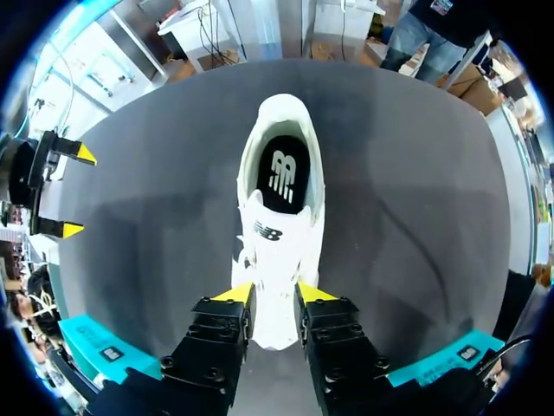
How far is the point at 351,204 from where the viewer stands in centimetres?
24.6

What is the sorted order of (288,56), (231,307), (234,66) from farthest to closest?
(288,56) → (234,66) → (231,307)

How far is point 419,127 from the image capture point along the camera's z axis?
9.81 inches

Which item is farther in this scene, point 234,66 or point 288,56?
point 288,56

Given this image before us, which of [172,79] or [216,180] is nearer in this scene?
[216,180]

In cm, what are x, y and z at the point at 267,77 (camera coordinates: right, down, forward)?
(-1.6, -26.2, 28.8)

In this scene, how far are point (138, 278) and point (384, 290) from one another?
432 mm

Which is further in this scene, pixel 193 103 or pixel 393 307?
pixel 193 103

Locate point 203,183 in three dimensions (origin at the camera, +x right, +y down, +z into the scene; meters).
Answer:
(-0.113, -0.045, 0.270)

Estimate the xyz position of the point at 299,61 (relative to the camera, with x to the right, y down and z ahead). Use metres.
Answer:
(0.049, -0.316, 0.288)

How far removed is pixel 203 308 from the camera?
0.08 meters

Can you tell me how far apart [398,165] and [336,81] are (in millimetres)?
196

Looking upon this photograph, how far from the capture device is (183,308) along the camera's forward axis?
9.75 inches

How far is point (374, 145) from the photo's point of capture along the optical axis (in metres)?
0.25

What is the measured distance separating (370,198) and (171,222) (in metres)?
0.31

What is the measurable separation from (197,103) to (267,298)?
35.9 centimetres

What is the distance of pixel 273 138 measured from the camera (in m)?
0.20

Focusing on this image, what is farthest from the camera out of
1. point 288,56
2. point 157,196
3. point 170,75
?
point 170,75

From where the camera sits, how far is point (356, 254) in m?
0.24

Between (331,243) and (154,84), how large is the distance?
2.09 m

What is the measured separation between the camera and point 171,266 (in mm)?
258

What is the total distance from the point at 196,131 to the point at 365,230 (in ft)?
1.06

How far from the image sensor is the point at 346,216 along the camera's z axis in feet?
0.80
